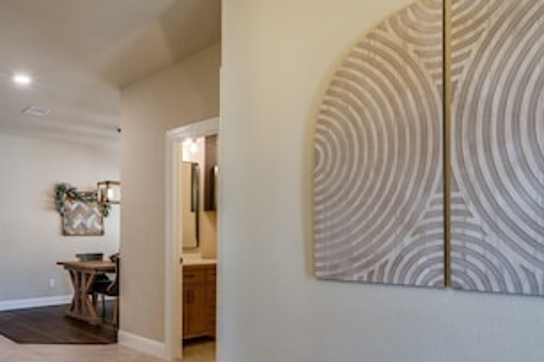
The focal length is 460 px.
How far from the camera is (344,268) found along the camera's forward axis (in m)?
1.99

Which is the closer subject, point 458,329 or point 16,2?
point 458,329

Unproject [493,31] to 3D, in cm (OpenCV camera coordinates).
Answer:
(69, -47, 175)

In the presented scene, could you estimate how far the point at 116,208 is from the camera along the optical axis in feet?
25.5

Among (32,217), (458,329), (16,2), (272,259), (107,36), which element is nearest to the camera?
(458,329)

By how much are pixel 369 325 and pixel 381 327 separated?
52mm

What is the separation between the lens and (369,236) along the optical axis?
6.38ft

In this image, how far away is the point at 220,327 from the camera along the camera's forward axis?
241cm

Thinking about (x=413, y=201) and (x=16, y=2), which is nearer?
(x=413, y=201)

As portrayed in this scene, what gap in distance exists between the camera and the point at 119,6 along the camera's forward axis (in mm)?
3097

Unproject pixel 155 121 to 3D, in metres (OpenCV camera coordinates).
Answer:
(-1.12, -0.55, 4.25)

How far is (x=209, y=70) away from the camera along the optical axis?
3.83 metres

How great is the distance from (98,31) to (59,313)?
13.8 ft

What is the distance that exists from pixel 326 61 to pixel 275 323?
4.01ft

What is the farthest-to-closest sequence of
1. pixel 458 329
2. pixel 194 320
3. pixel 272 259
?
pixel 194 320 → pixel 272 259 → pixel 458 329

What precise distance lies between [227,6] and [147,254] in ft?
8.08

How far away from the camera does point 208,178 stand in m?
5.28

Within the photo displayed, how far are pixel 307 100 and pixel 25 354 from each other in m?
3.51

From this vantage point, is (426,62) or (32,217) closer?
(426,62)

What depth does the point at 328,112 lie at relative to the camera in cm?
211

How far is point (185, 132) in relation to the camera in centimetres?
398

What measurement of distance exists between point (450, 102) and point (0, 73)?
3963 mm

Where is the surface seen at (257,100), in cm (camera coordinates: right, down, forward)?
(-10, -39, 241)
